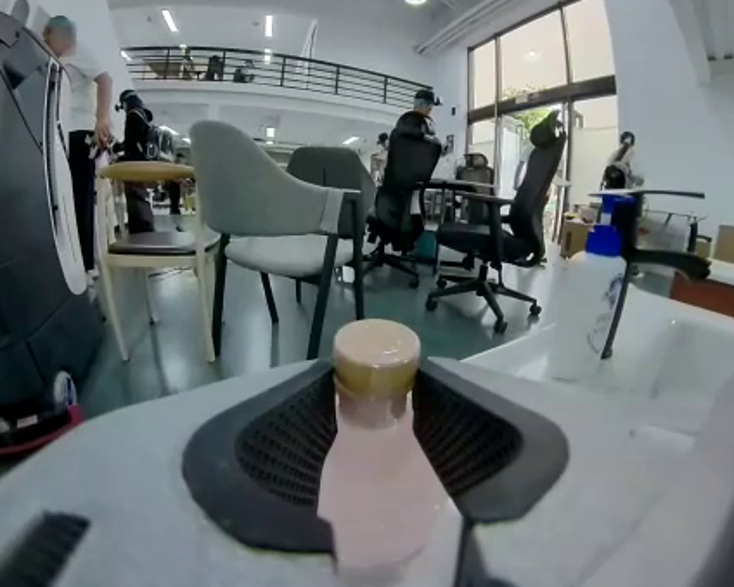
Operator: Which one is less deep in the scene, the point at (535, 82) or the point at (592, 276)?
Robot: The point at (592, 276)
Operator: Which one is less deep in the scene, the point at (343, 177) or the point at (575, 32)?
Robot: The point at (343, 177)
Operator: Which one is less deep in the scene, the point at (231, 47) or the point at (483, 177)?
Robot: The point at (483, 177)
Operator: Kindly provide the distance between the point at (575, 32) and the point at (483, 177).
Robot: 3.84 metres
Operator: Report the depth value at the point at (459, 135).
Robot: 5.22 metres
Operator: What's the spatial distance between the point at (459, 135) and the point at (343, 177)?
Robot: 5.72 metres
